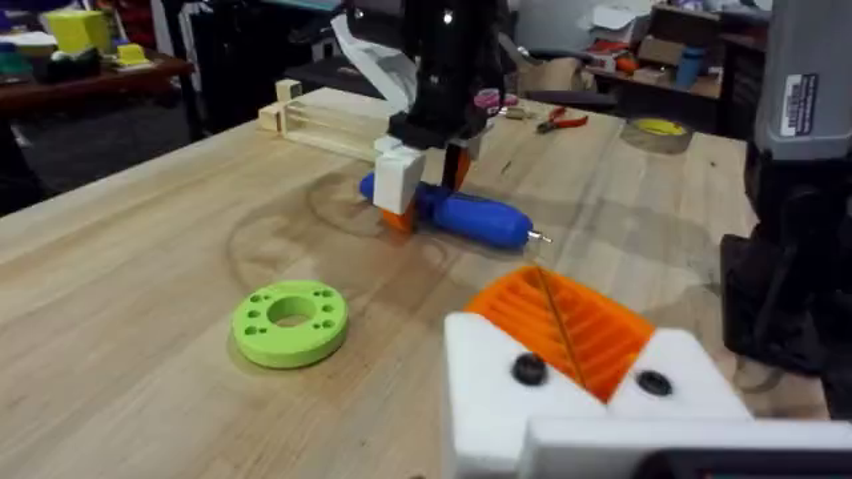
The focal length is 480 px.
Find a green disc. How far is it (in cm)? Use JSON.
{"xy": [282, 346], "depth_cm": 35.5}
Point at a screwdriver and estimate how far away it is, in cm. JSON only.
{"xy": [489, 221], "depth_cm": 49.4}
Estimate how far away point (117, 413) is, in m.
0.325
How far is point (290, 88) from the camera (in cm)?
78.3
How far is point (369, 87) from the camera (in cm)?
79.8
